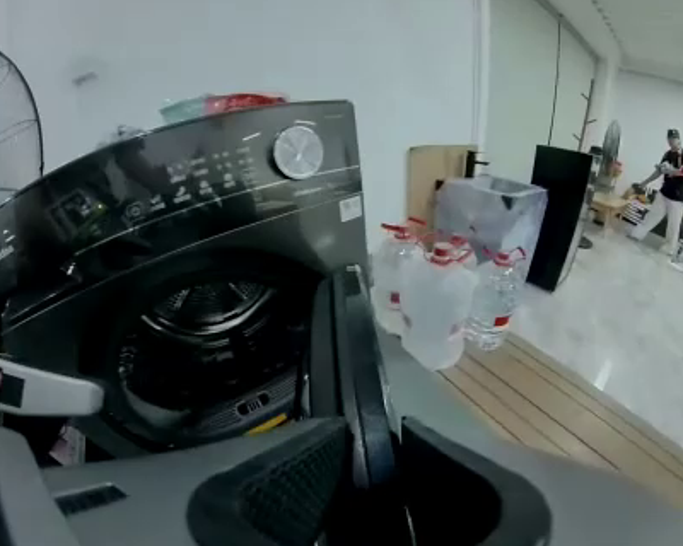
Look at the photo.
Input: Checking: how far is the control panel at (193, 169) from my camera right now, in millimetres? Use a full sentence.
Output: In this image, the depth of the control panel at (193, 169) is roughly 261 mm.
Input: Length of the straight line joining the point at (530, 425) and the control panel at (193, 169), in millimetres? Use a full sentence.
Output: Going straight from the point at (530, 425) to the control panel at (193, 169) covers 1185 mm.
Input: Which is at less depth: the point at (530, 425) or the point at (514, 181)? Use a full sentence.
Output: Comparing the point at (530, 425) and the point at (514, 181), the smaller distance from the camera belongs to the point at (530, 425).
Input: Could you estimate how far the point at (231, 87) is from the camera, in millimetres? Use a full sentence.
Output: The z-distance from the camera to the point at (231, 87) is 806 mm.
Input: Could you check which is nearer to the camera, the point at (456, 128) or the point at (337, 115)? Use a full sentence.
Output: Looking at the point at (456, 128) and the point at (337, 115), the camera sits closer to the point at (337, 115).
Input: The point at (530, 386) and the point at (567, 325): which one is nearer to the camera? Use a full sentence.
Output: Comparing the point at (530, 386) with the point at (567, 325), the nearer to the camera is the point at (530, 386).
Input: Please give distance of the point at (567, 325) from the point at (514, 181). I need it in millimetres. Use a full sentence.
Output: The 3D distance between the point at (567, 325) and the point at (514, 181) comes to 980 mm.
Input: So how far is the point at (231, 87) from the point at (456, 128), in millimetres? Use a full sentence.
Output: A string stretched from the point at (231, 87) to the point at (456, 128) would measure 1207 mm.
